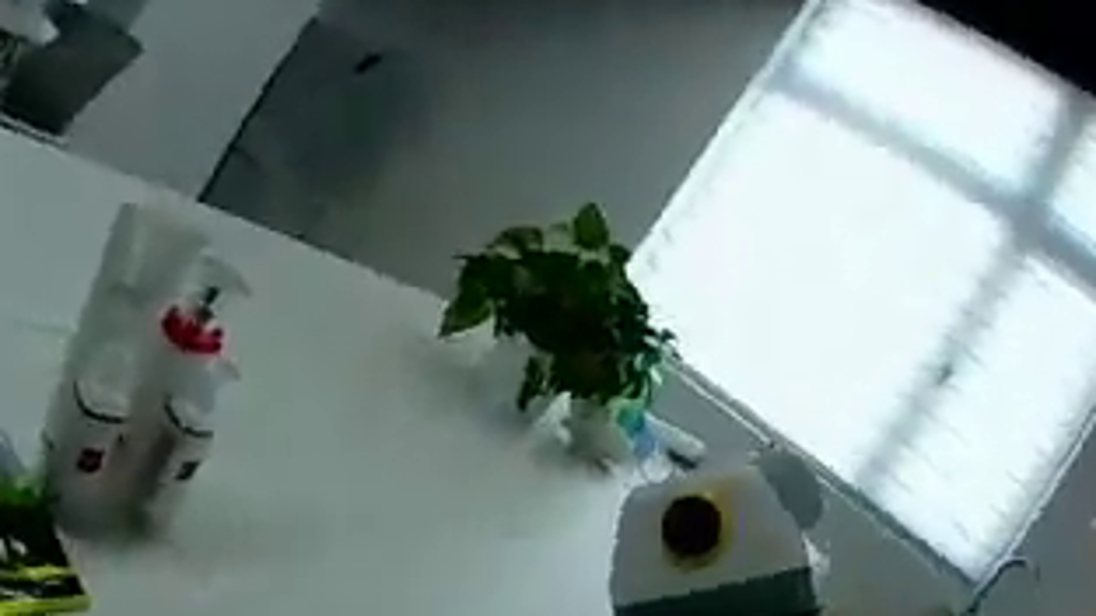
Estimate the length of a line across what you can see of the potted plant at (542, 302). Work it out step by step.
Physical span ≈ 40.2 cm
Endpoints: (499, 234), (617, 420)
Span in pixels = √((617 - 499)² + (420 - 234)²) = 220 px
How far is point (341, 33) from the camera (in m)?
3.471
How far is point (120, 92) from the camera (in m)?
2.506
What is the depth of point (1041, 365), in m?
2.028
